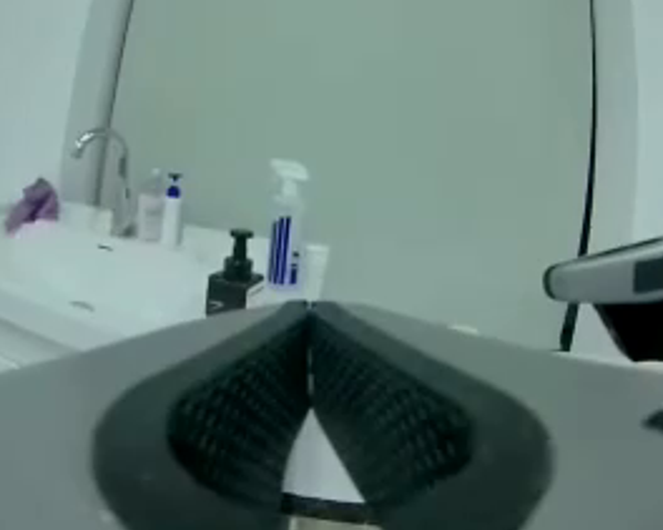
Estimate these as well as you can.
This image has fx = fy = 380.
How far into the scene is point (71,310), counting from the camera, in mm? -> ~455 millimetres.
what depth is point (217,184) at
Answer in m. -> ~1.086 metres.
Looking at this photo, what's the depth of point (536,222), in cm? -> ~109.2 centimetres.
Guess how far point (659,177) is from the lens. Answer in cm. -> ~85.3 centimetres.
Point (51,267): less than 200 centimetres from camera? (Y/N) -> Y.
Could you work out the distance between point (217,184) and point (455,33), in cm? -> ~85.3 centimetres.
